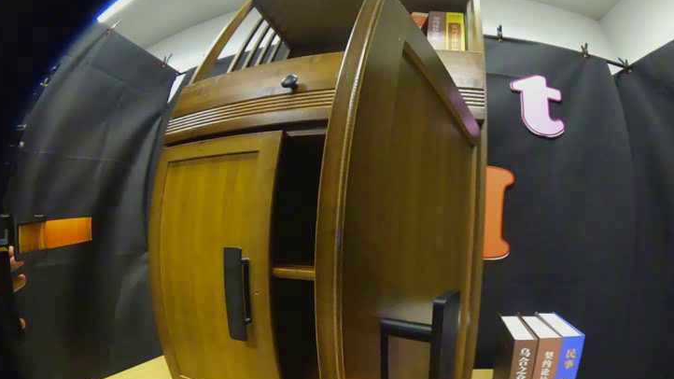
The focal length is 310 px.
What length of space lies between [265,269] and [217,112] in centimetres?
33.9

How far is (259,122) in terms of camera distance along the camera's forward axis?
0.480 metres

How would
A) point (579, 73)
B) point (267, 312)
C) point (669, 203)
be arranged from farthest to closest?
point (579, 73) > point (669, 203) > point (267, 312)

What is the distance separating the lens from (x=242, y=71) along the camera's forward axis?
0.545 m

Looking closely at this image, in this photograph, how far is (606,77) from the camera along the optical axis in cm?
85.0

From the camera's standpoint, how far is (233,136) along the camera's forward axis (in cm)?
48.9

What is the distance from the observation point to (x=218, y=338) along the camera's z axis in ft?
1.413

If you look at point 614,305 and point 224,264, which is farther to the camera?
point 614,305

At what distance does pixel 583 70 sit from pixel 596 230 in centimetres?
82.9

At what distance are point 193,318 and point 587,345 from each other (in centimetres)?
118.6

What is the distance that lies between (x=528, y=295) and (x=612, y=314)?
1.183 ft

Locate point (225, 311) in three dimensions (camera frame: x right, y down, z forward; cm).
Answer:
(-19.6, 20.7, 43.2)

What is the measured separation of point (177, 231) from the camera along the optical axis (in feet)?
1.605

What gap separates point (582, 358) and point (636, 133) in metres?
1.040

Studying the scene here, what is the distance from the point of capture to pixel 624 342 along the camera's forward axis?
0.550 meters

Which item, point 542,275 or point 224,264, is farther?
point 542,275

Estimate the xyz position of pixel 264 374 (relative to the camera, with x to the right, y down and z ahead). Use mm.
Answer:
(-143, 324, 395)

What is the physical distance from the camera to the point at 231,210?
1.507 ft

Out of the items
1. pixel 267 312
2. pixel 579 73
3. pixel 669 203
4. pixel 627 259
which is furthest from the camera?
pixel 579 73

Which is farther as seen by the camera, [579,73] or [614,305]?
[579,73]

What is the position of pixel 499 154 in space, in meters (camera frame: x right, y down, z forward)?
(0.546, -0.160, 0.923)

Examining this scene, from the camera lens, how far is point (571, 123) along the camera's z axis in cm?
85.9

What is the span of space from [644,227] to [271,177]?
1.166m
